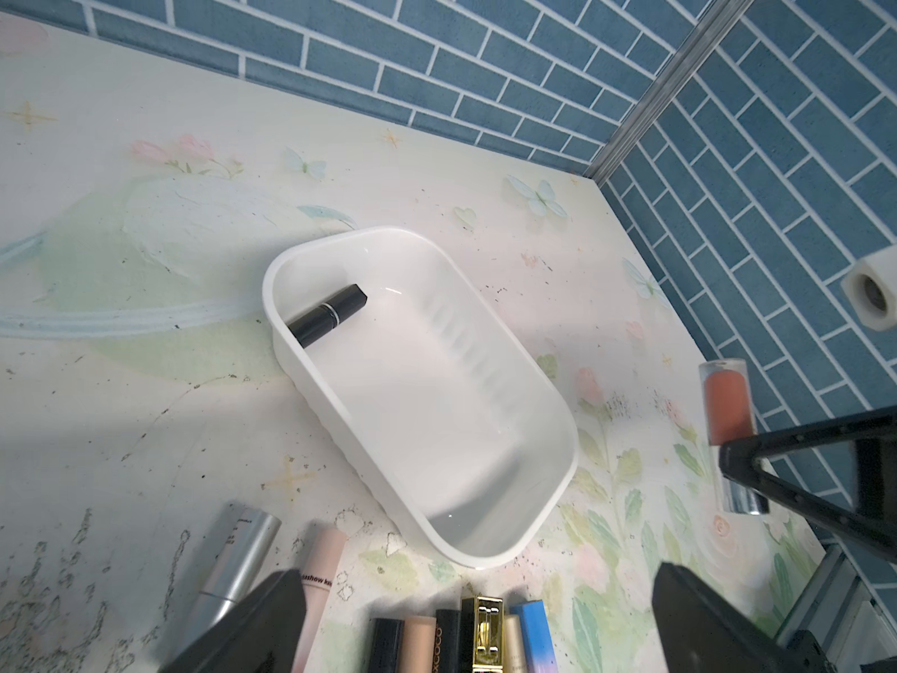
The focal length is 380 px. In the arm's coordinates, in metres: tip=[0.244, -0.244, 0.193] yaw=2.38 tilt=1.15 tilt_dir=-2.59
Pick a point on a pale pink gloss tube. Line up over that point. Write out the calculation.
Pale pink gloss tube: at (319, 571)
Spot straight below the gripper: (322, 615)
Error right in the picture ≈ -0.011 m
Error up in the picture ≈ 0.020 m
Picture right, in the arm's axes = (cos(yaw), sin(yaw)) = (cos(2.38), sin(2.38)) = (-0.724, 0.690)
Picture up, in the arm's axes = (-sin(yaw), cos(yaw)) = (-0.690, -0.724)
Move = error right × picture right + error up × picture up = -0.011 × (-0.724, 0.690) + 0.020 × (-0.690, -0.724) = (-0.006, -0.022) m
Target = tip + move = (0.244, -0.244) + (-0.006, -0.022) = (0.238, -0.266) m
Length of the move = √((-0.006)² + (-0.022)²) = 0.023 m
Lined up before the move (within 0.02 m)? 0.023 ≥ 0.02, so no
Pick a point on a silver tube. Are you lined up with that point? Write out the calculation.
Silver tube: at (225, 587)
Spot straight below the gripper: (322, 615)
Error right in the picture ≈ -0.056 m
Error up in the picture ≈ 0.010 m
Picture right, in the arm's axes = (cos(yaw), sin(yaw)) = (cos(2.38), sin(2.38)) = (-0.724, 0.690)
Picture up, in the arm's axes = (-sin(yaw), cos(yaw)) = (-0.690, -0.724)
Move = error right × picture right + error up × picture up = -0.056 × (-0.724, 0.690) + 0.010 × (-0.690, -0.724) = (0.034, -0.046) m
Target = tip + move = (0.244, -0.244) + (0.034, -0.046) = (0.278, -0.290) m
Length of the move = √(0.034² + (-0.046)²) = 0.057 m
Lined up (within 0.02 m)? 0.057 ≥ 0.02, so no
